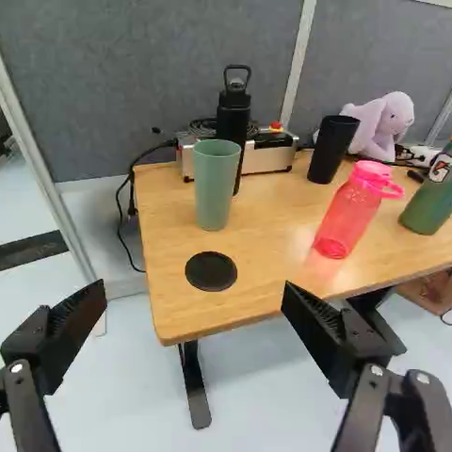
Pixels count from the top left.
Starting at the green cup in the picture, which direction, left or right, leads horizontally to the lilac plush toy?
right

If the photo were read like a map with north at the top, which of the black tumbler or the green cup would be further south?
the green cup

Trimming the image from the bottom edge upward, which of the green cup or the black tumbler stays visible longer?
the black tumbler

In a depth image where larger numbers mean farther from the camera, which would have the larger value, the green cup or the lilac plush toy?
the lilac plush toy

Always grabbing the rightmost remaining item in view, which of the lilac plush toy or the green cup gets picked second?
the green cup

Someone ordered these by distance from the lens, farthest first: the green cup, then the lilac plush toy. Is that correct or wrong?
wrong

